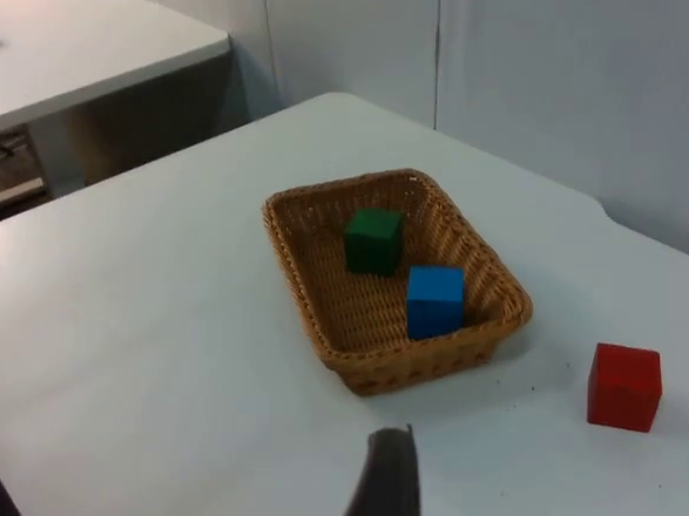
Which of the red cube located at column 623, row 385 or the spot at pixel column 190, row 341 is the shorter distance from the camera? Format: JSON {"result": "red cube located at column 623, row 385"}
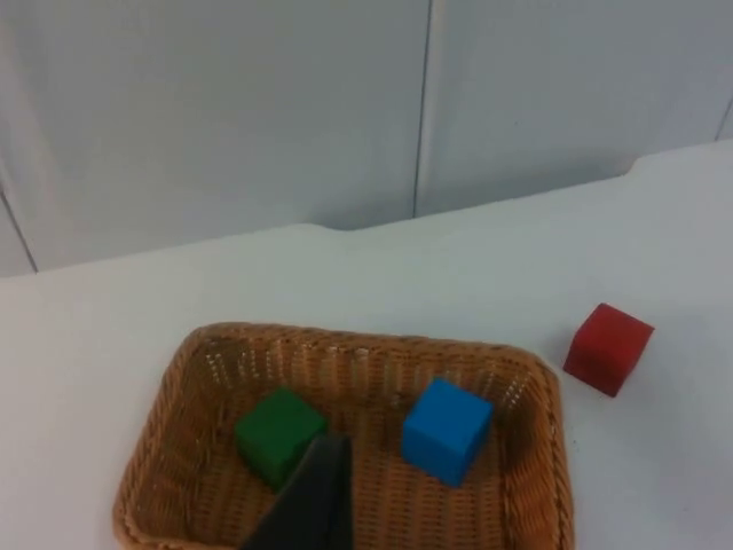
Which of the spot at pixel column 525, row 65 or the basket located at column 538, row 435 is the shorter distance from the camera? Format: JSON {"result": "basket located at column 538, row 435"}
